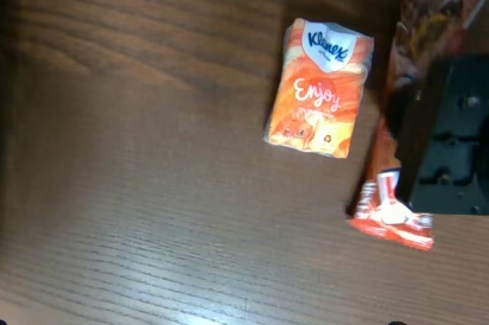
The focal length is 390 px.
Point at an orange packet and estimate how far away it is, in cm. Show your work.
Location: (326, 51)
Edges: (306, 150), (334, 24)
Apparent span = √((334 - 306)² + (150 - 24)²) = 129 px
Physical span ≈ 7.5 cm
Depth = focal length · physical span / apparent span = 390 · 7.5 / 129 = 22.7 cm
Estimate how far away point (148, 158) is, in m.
0.27
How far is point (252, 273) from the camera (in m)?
0.28
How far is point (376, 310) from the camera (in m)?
0.28
